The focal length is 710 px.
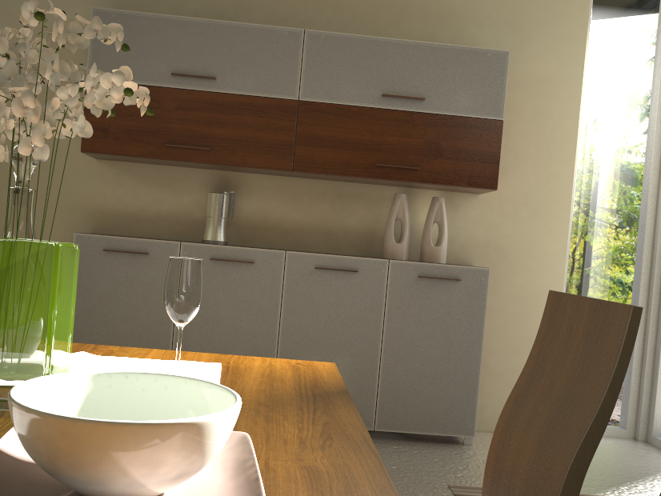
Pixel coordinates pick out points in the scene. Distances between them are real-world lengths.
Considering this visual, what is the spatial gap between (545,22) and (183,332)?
2849 millimetres

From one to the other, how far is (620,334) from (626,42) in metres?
3.92

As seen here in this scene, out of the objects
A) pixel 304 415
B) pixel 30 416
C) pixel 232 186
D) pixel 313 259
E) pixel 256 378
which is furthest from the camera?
pixel 232 186

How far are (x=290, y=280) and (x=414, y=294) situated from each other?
0.70 m

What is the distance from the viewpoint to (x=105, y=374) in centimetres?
83

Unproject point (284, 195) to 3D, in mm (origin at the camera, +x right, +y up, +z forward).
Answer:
(-277, 315, 4268)

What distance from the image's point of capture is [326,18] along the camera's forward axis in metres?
4.27

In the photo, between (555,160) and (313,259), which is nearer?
(313,259)

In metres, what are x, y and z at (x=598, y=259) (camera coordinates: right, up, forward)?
(1.70, -0.07, 4.54)

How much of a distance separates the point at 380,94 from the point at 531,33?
1130 mm

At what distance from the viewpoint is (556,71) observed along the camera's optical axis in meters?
4.39

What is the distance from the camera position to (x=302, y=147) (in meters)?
3.93

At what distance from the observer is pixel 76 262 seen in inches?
43.8

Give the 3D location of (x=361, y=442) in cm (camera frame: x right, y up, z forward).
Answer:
(4, -28, 103)

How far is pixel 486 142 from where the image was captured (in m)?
4.01

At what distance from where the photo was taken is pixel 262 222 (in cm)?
426

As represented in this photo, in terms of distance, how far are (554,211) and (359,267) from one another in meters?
1.33

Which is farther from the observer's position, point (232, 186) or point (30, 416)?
point (232, 186)

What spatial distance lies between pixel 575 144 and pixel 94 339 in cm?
307

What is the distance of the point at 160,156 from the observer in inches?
152

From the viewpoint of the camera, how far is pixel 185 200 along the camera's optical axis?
4223 millimetres

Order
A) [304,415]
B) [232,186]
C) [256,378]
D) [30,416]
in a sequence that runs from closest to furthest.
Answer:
[30,416]
[304,415]
[256,378]
[232,186]
